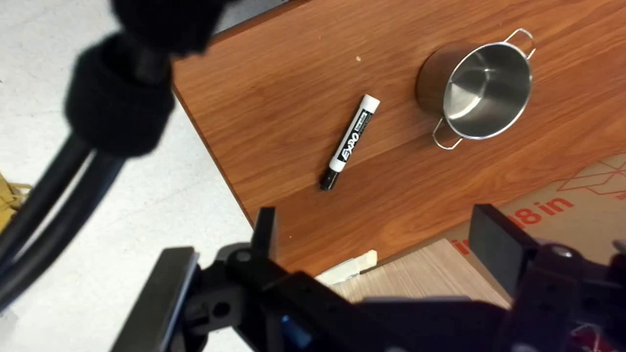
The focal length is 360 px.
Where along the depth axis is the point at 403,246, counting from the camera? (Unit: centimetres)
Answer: About 49.2 cm.
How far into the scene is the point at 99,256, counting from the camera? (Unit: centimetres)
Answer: Depth: 120.9 cm.
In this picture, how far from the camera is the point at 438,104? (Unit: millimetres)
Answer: I'd estimate 376 mm.
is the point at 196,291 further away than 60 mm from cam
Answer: Yes
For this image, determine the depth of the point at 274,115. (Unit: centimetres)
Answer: 39.5 cm, roughly.
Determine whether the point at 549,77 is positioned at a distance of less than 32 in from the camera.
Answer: Yes
